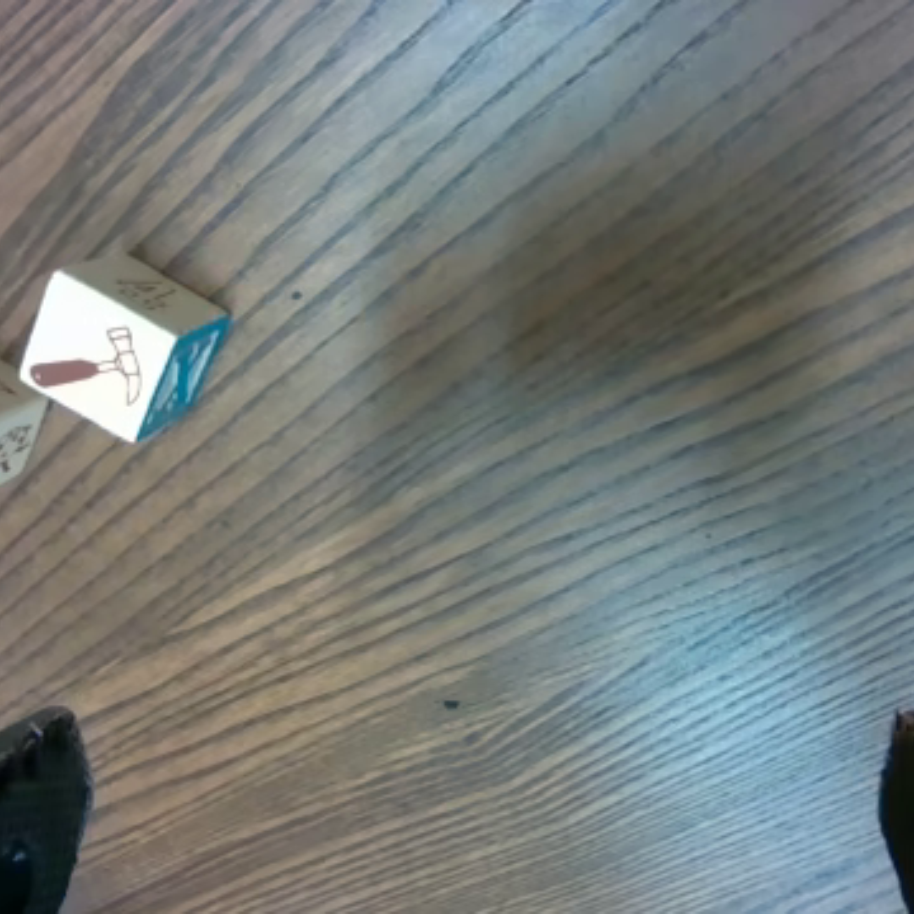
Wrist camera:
### For my lab report, what is the width of the hammer block at (x=128, y=333)?
a: 39 mm b: 72 mm
a

### distance from camera to the hammer block at (x=128, y=333)?
a: 179 mm b: 84 mm
a

